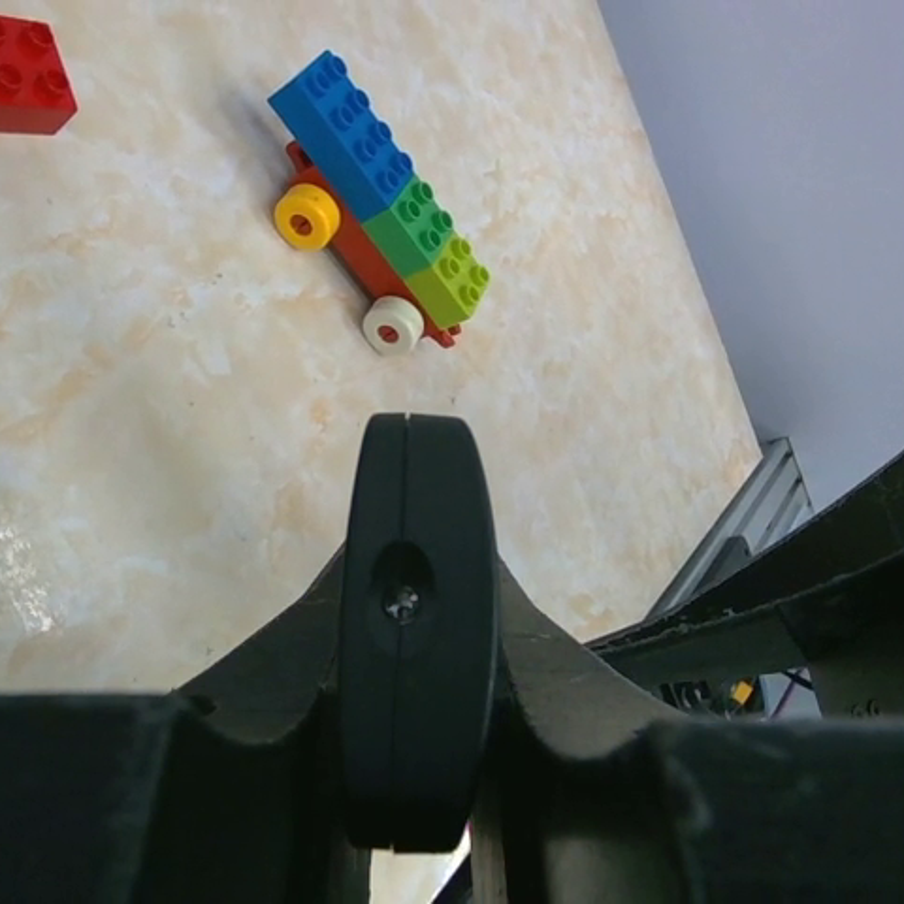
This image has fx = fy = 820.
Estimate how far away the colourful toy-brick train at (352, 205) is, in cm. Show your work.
Actual span: about 14.0 cm
Opposite edges: (274, 94), (451, 345)
Apparent span = sqrt((451 - 274)^2 + (345 - 94)^2) = 307 px
Depth = focal length * actual span / apparent span = 820 * 14.0 / 307 = 37.4 cm
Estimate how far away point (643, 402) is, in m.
0.606
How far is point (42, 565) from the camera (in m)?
0.256
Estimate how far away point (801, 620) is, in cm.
19.5
